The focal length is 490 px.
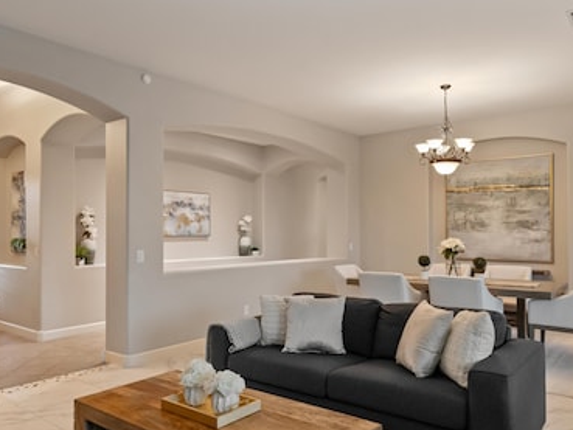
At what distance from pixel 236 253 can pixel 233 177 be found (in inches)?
56.4

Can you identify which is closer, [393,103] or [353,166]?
[393,103]

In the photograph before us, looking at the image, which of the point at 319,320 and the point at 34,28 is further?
the point at 34,28

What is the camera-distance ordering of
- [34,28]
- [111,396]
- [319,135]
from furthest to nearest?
[319,135] → [34,28] → [111,396]

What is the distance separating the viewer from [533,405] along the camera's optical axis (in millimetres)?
2711

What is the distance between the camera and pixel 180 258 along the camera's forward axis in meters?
8.38

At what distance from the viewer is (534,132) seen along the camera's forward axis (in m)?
6.45

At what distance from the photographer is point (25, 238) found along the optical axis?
6.55m

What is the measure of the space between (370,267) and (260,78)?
12.6ft

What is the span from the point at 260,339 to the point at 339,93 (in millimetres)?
3283

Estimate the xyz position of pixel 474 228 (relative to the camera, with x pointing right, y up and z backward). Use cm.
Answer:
(274, -21, -706)

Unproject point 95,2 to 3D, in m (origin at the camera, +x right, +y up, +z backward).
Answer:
(-1.33, 1.47, -3.62)

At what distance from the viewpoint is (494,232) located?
690cm

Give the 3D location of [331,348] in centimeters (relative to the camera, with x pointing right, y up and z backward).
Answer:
(31, -92, -330)

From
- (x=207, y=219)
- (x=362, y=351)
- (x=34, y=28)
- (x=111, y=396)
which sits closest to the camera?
(x=111, y=396)

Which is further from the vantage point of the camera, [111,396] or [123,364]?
[123,364]

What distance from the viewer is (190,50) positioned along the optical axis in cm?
451

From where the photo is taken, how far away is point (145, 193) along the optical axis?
4950mm

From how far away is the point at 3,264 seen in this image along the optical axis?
23.2 ft

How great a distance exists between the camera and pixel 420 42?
13.9 ft

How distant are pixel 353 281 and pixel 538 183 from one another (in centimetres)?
300

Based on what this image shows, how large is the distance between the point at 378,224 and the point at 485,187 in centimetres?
171

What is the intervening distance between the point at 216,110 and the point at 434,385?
4.13 m
